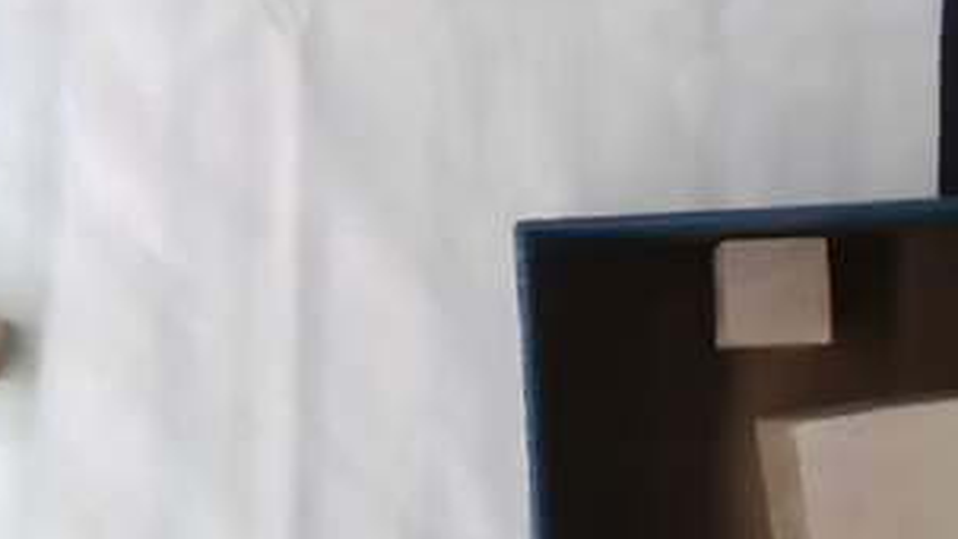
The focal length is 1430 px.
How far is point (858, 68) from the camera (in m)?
0.433
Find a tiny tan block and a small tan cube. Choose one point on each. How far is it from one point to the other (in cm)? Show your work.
Tiny tan block: pixel (775, 267), depth ~ 40.0 cm
Small tan cube: pixel (896, 477), depth ~ 36.9 cm
Gap across the image ~ 6.2 cm
Depth gap = 40.0 - 36.9 = 3.1 cm
Distance = sqrt(gap across the image**2 + depth gap**2) = sqrt(6.2**2 + 3.1**2) = 6.9 cm
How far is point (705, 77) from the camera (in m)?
0.432
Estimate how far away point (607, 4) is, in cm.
43.2
